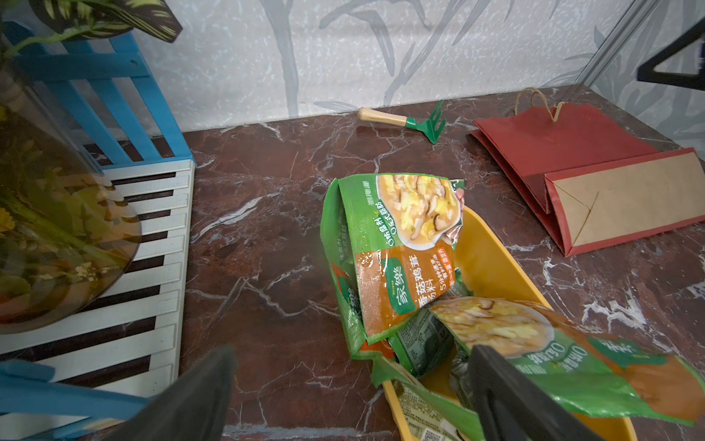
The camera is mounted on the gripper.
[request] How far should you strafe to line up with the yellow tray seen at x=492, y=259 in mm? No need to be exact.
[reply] 148 millimetres right
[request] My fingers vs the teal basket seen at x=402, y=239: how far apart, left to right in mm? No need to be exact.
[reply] not in view
